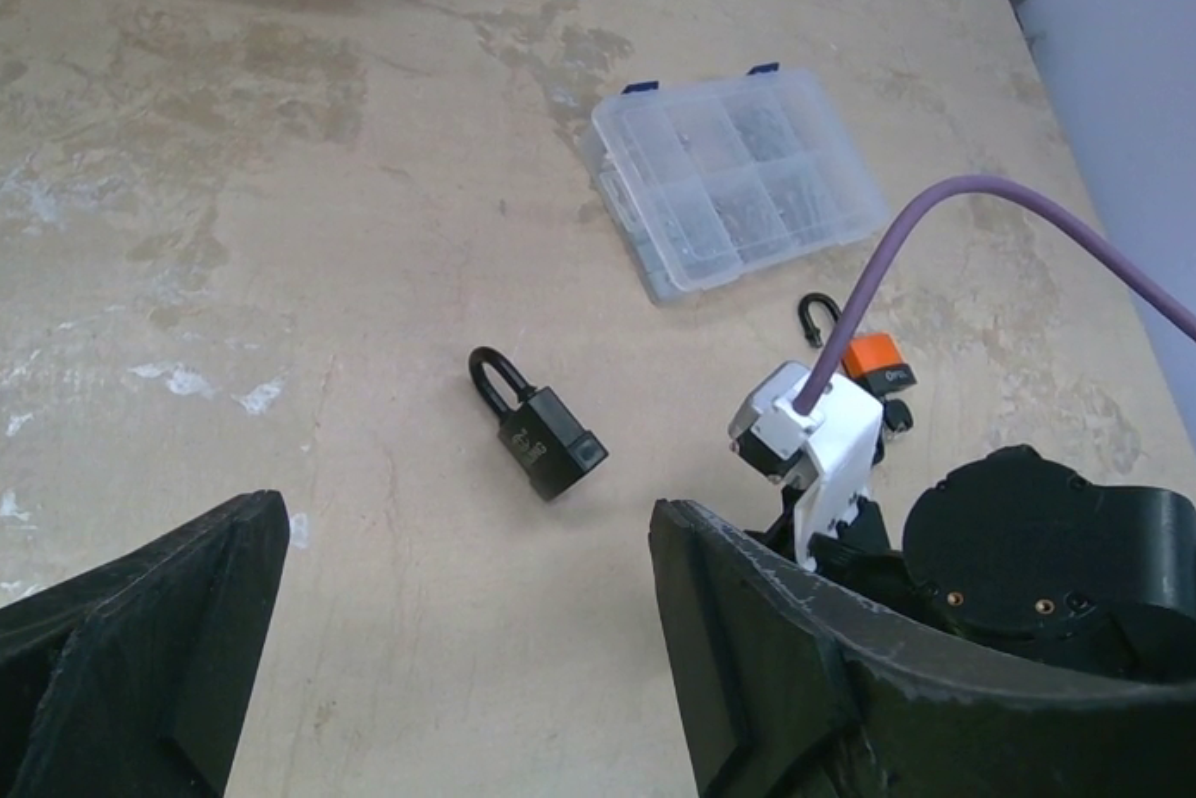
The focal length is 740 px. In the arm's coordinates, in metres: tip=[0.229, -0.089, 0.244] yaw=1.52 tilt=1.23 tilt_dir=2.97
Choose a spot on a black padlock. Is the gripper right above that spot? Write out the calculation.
Black padlock: at (552, 445)
Where the gripper would land: (324, 608)
Error right in the picture: about 0.099 m
Error up in the picture: about 0.078 m
Picture right, in the arm's axes = (cos(yaw), sin(yaw)) = (cos(1.52), sin(1.52)) = (0.051, 0.999)
Picture up, in the arm's axes = (-sin(yaw), cos(yaw)) = (-0.999, 0.051)
Move = error right * picture right + error up * picture up = 0.099 * (0.051, 0.999) + 0.078 * (-0.999, 0.051) = (-0.073, 0.103) m
Target = tip + move = (0.229, -0.089) + (-0.073, 0.103) = (0.156, 0.014) m
Distance to move = sqrt((-0.073)^2 + 0.103^2) = 0.126 m
Lined up (within 0.02 m)? 0.126 >= 0.02, so no
